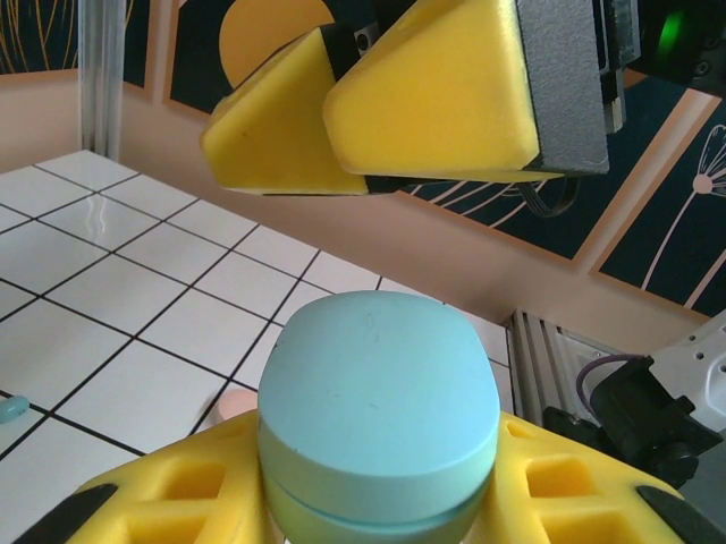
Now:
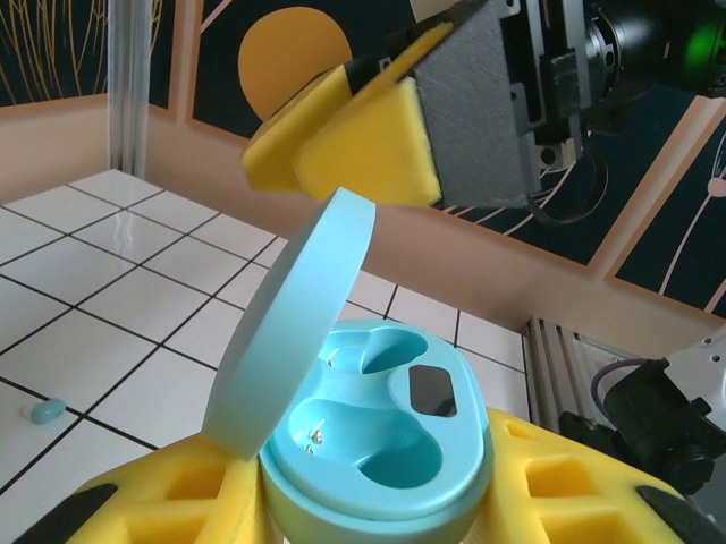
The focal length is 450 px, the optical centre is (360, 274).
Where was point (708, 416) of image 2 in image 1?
[692, 414]
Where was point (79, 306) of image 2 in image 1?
[46, 295]
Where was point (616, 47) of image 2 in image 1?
moved
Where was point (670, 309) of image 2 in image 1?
[652, 305]
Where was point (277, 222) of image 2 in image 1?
[258, 210]
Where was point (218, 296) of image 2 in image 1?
[196, 286]
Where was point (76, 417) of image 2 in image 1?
[41, 415]
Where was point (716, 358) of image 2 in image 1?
[700, 356]
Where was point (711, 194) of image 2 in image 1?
[696, 191]
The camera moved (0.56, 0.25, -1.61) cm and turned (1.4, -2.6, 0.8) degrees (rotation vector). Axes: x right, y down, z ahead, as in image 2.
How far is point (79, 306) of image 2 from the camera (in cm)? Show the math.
Match in image 1: (46, 295)
Lens distortion: small
Without the rotation = (46, 295) rotated by (-1.4, 2.6, -0.8) degrees = (75, 309)
Disparity in x = 75 - 79 = -4 px, too small to triangulate
Estimated depth: about 45.8 cm
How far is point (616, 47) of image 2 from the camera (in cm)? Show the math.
Match in image 1: it moved, so can't triangulate
Estimated depth: about 18.9 cm
